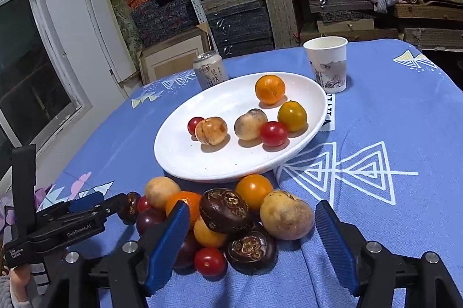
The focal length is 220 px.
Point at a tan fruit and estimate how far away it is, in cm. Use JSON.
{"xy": [286, 216], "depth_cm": 15.4}
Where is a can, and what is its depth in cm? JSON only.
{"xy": [209, 69], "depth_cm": 41.4}
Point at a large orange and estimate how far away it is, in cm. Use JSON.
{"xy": [191, 199], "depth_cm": 19.4}
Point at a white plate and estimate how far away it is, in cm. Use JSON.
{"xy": [182, 155], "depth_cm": 29.9}
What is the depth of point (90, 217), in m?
0.155
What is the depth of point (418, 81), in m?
0.294
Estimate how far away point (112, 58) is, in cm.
126.8
